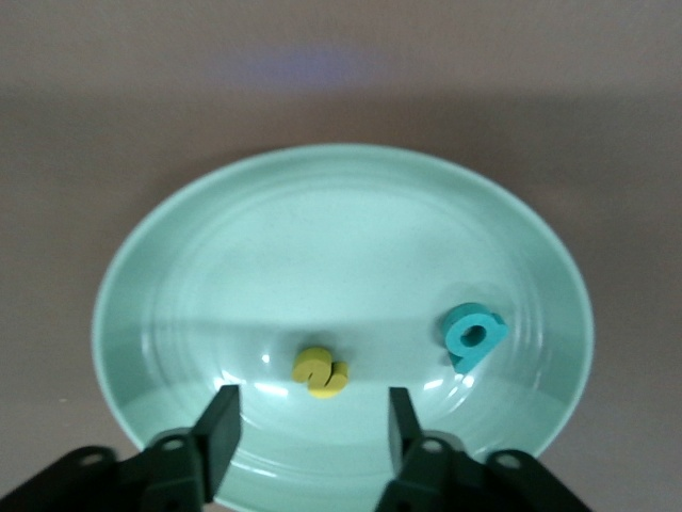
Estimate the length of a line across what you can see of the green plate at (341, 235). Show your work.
Real span ≈ 19.0 cm
Edges: (105, 401), (566, 250)
Span in the image = √((566 - 105)² + (401 - 250)²) = 485 px
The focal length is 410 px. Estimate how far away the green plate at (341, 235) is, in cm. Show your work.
Distance from the camera = focal length × real span / span in the image = 410 × 19.0 / 485 = 16.1 cm
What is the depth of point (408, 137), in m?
0.15
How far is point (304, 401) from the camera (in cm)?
20.5
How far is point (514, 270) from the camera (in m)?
0.16
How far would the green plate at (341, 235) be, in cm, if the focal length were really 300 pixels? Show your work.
Distance from the camera = focal length × real span / span in the image = 300 × 19.0 / 485 = 11.8 cm
